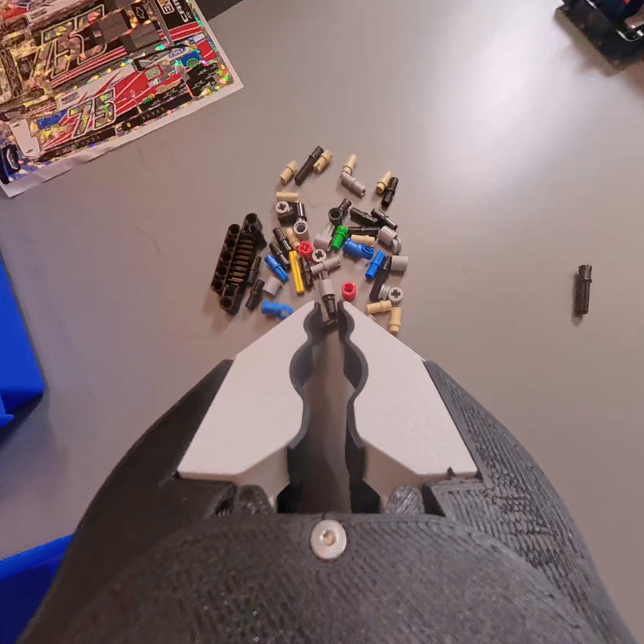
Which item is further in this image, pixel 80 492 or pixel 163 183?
pixel 163 183

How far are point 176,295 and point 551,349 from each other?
0.192 m

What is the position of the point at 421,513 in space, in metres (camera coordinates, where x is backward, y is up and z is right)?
(-0.055, -0.037, 0.019)

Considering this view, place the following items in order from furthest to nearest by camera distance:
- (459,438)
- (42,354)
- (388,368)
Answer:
(42,354), (388,368), (459,438)

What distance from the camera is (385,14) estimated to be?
20.3cm

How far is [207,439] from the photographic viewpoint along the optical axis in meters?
0.071

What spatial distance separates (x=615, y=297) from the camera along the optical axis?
0.142 meters

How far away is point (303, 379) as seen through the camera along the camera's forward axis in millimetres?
105

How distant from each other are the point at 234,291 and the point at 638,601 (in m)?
0.217

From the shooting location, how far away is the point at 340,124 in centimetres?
18.5

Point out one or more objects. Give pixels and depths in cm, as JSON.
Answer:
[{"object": "sticker sheet", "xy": [87, 70], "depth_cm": 21.9}, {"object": "grey connector", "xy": [326, 286], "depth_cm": 15.3}, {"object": "lone black pin", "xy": [583, 290], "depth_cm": 14.1}]

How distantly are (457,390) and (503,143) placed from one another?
160mm

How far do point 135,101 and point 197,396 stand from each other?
0.225 meters

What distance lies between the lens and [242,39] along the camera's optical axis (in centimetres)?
21.1

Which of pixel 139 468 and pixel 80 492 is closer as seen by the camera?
pixel 139 468

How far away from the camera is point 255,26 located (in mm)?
213

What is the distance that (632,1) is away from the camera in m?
0.167

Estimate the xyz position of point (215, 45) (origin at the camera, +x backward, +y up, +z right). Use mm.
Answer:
(-213, 184, -71)
